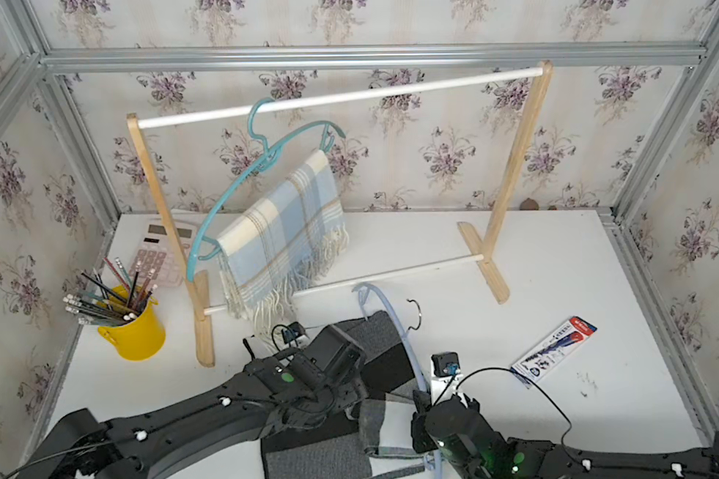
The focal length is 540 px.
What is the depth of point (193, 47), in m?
0.98
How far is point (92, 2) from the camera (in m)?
0.91
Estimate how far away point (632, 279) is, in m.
1.13
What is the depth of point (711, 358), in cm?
100.1
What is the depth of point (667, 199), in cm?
112.0
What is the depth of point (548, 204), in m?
1.27
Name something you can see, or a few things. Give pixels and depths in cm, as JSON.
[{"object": "blue cream plaid scarf", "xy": [289, 246], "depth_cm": 91.5}, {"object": "wooden clothes rack", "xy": [488, 258], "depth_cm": 112.9}, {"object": "red white blister package", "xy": [575, 331], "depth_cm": 101.0}, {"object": "yellow pen cup", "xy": [141, 338], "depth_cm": 92.6}]
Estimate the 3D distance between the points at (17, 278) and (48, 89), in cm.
35.0
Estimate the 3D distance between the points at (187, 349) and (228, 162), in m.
0.42
